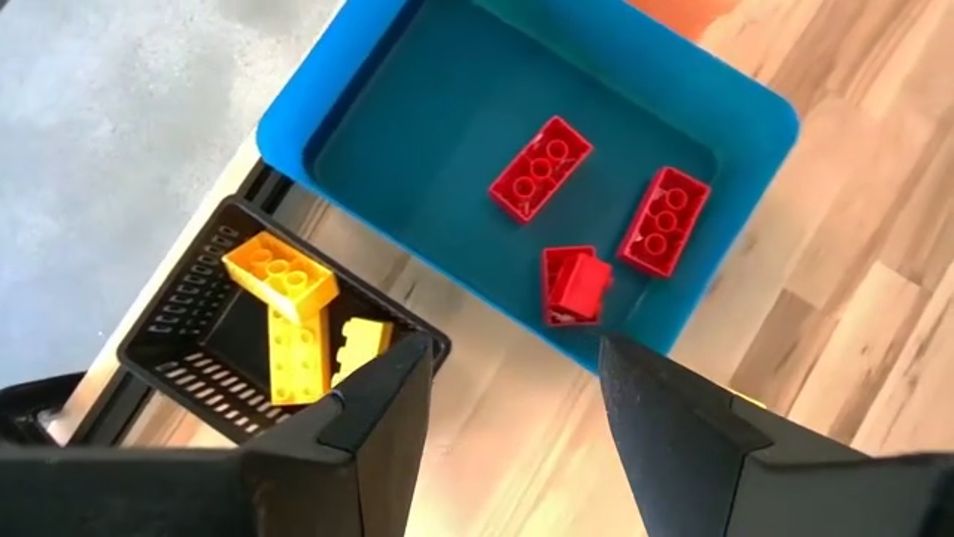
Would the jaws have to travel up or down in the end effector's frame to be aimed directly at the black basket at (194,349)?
down
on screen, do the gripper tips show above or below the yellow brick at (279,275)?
below
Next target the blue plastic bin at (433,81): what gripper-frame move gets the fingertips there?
left: 1.7 inches; up: 2.6 inches; forward: 10.3 inches
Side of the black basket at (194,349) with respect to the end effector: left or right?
left
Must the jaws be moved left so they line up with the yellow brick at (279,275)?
yep
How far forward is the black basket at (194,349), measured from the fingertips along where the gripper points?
6.9 inches
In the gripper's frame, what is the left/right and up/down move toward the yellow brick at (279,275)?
left: 5.1 inches; down: 1.7 inches
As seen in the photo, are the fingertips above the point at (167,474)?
yep
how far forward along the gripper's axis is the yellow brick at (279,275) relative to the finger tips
6.8 inches
